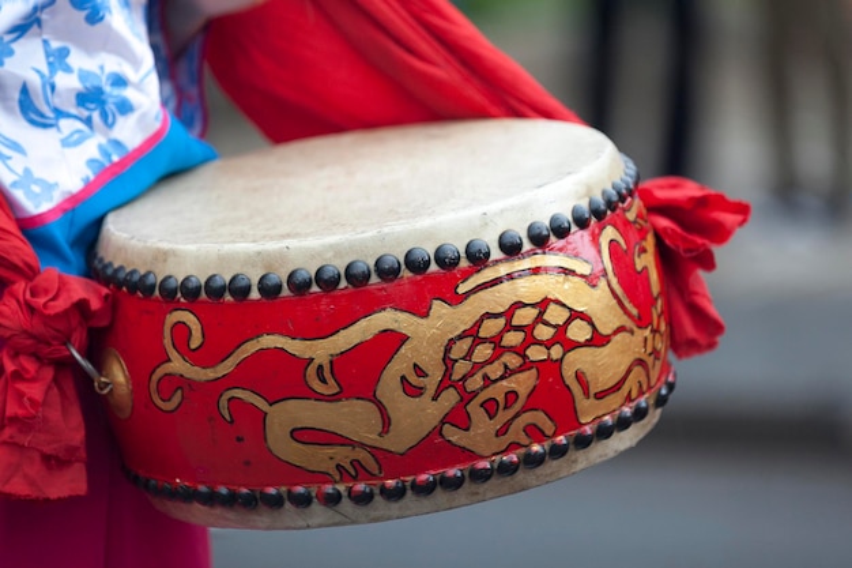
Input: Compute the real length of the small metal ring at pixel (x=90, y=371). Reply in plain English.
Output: Roughly 3.9 centimetres at its longest.
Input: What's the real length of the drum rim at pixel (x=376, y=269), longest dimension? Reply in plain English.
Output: close to 30.8 centimetres
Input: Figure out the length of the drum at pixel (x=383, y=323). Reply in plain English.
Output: Probably 32.9 centimetres.
